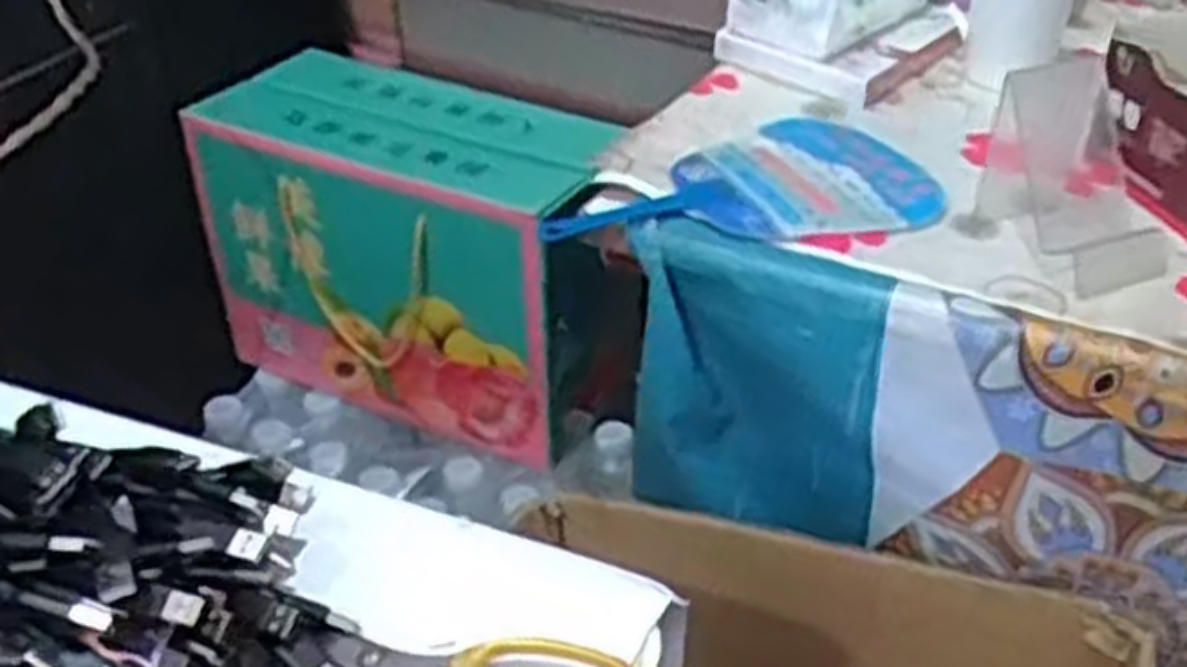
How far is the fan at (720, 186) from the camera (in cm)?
81.0
